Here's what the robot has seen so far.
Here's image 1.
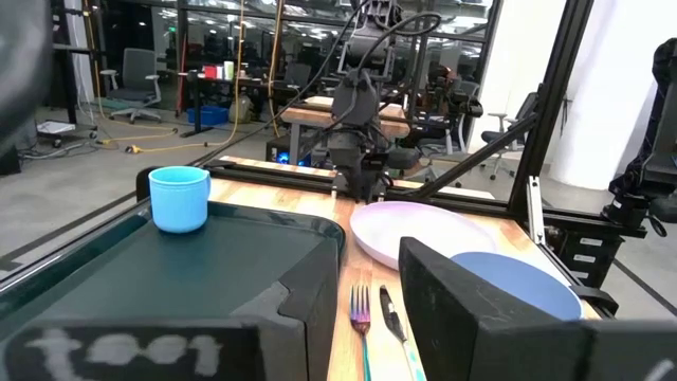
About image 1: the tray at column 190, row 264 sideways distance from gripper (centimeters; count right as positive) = -22.3
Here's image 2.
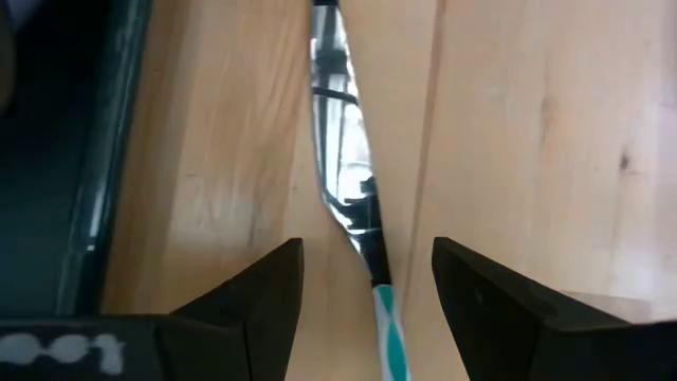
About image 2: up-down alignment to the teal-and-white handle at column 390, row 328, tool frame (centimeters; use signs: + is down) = +2.6
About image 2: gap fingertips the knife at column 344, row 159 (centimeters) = 3.4
